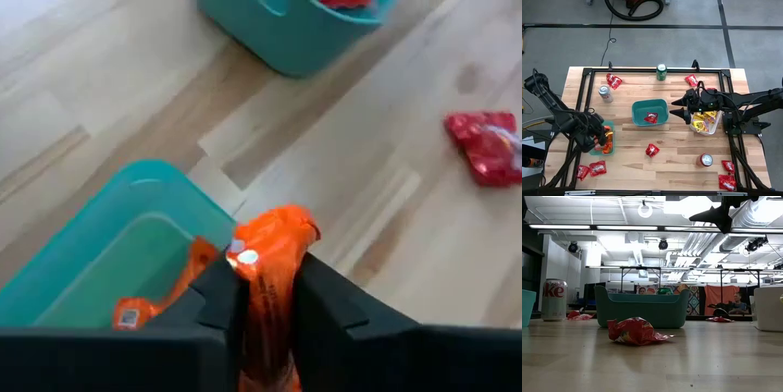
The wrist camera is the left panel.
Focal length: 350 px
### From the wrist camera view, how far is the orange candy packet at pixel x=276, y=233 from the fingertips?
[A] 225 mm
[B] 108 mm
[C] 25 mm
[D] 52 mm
C

